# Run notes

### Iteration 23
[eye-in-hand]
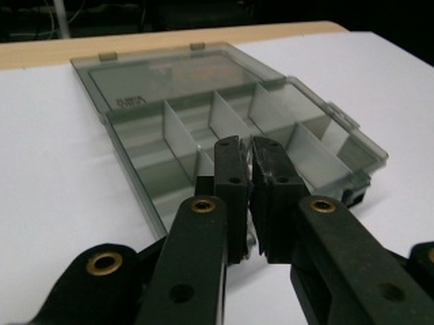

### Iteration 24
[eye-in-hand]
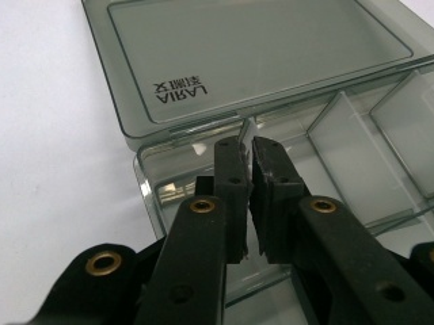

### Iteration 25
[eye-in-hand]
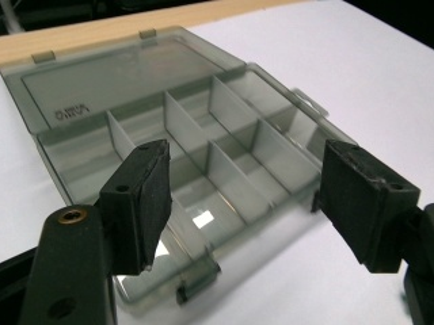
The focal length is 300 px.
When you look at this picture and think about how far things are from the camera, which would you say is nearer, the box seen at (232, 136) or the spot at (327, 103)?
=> The box seen at (232, 136)
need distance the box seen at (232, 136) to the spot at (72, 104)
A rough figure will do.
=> 14 centimetres
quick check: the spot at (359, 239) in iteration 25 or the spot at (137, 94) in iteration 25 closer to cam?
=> The spot at (359, 239) in iteration 25
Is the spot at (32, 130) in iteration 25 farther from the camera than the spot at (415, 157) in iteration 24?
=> Yes
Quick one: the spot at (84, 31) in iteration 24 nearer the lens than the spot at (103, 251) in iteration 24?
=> No
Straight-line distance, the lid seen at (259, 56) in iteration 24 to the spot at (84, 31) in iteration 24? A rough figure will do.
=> 11 centimetres
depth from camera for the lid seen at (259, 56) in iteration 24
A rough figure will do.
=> 18 centimetres
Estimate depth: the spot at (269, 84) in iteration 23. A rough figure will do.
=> 30 centimetres
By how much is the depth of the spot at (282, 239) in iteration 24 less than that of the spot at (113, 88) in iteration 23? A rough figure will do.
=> 21 centimetres
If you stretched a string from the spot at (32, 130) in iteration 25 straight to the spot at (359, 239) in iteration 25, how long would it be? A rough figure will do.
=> 22 centimetres
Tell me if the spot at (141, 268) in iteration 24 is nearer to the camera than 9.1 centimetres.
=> Yes
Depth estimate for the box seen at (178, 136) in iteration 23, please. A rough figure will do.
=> 24 centimetres
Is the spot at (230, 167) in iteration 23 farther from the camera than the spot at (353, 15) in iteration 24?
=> No
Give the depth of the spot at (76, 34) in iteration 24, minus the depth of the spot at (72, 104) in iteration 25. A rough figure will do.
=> -7 centimetres
